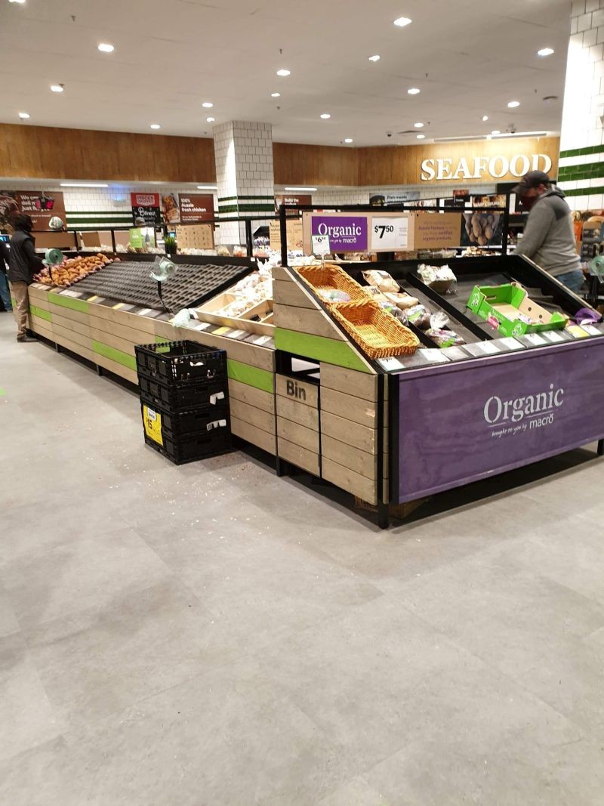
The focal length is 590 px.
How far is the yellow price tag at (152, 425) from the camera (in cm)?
435.9
